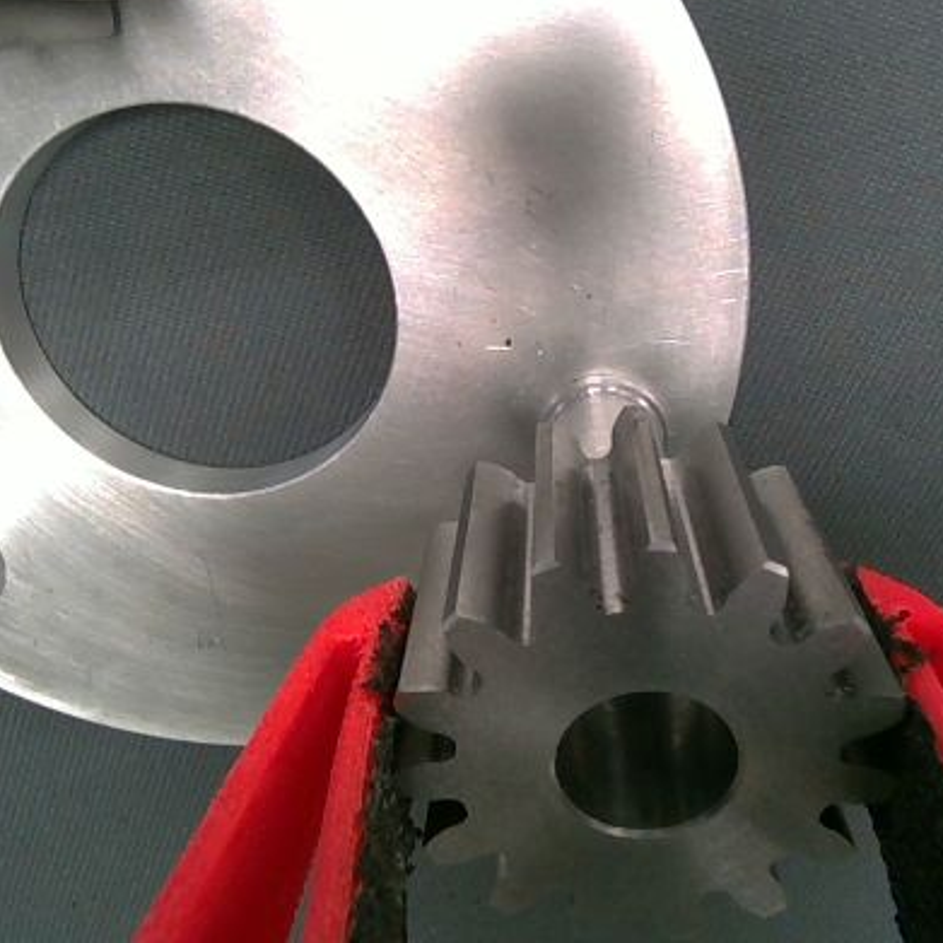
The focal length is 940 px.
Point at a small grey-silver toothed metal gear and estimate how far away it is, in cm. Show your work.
Pixel: (645, 671)
Edges: (412, 620), (894, 721)
Size in the image = √((894 - 412)² + (721 - 620)²) = 492 px
Real size ≈ 4.1 cm
Depth = focal length · real size / size in the image = 940 · 4.1 / 492 = 7.8 cm
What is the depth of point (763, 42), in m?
0.105
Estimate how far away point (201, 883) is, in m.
0.060
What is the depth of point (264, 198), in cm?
11.1
